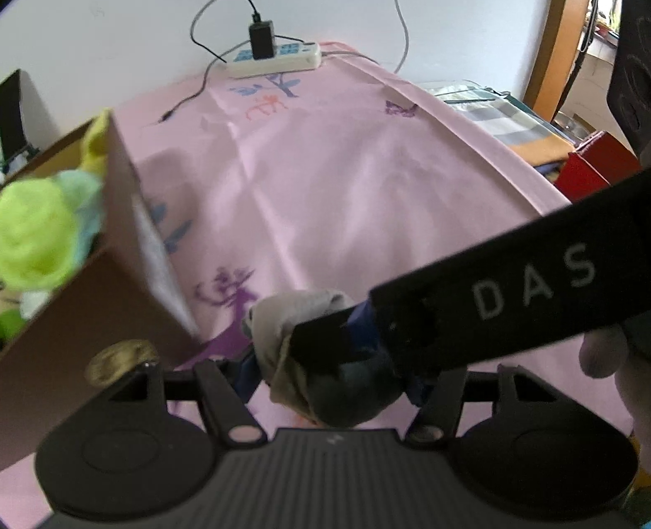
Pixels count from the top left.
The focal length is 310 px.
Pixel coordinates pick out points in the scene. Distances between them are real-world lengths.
The distance of the spot at (509,406) from the spot at (471,512) is about 1.5 inches.
The estimated depth of the spot at (449,489) from the camera is 1.6 inches.
The spot at (509,406) sits 2.5 inches from the camera.
The extra depth of the spot at (266,44) over the spot at (348,141) is 3.7 inches.
The range from the camera to the spot at (348,334) is 4.0 inches.
The actual distance between the spot at (348,141) and the spot at (348,334) is close to 10.9 inches.
